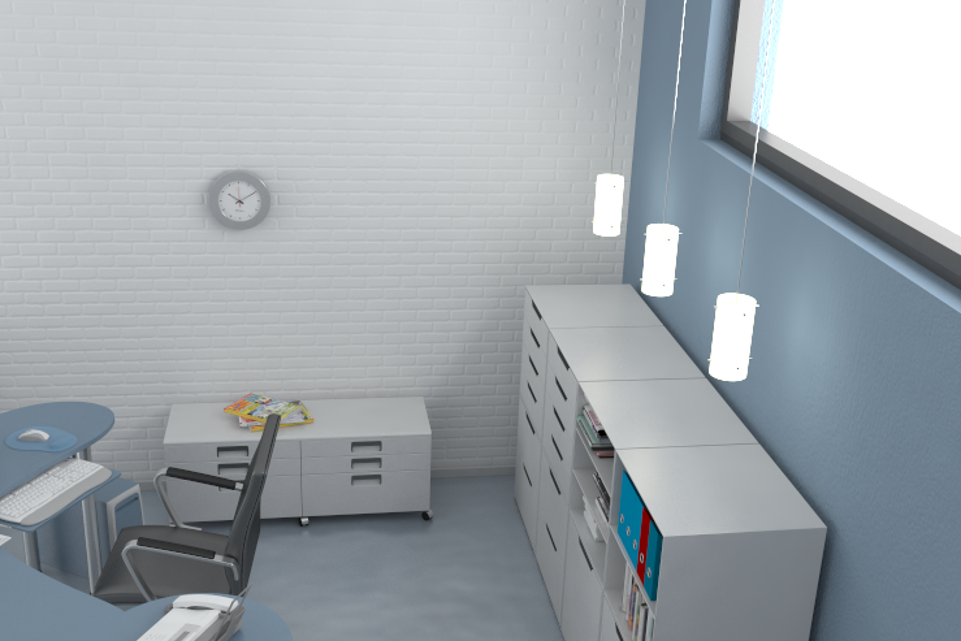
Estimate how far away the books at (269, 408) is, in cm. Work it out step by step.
Opposite edges: (239, 420), (309, 412)
Physical size ≈ 33.7 cm
Size in the image = √((309 - 239)² + (420 - 412)²) = 70 px
Focal length ≈ 1150 px
Distance = focal length × physical size / size in the image = 1150 × 33.7 / 70 = 553.6 cm
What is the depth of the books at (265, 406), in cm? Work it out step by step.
Opposite edges: (225, 407), (311, 421)
Physical size ≈ 41.8 cm
Size in the image = √((311 - 225)² + (421 - 407)²) = 87 px
Distance = focal length × physical size / size in the image = 1150 × 41.8 / 87 = 552.5 cm
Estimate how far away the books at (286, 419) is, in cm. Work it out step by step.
Opposite edges: (240, 423), (310, 413)
Physical size ≈ 34.0 cm
Size in the image = √((310 - 240)² + (423 - 413)²) = 71 px
Distance = focal length × physical size / size in the image = 1150 × 34.0 / 71 = 550.7 cm
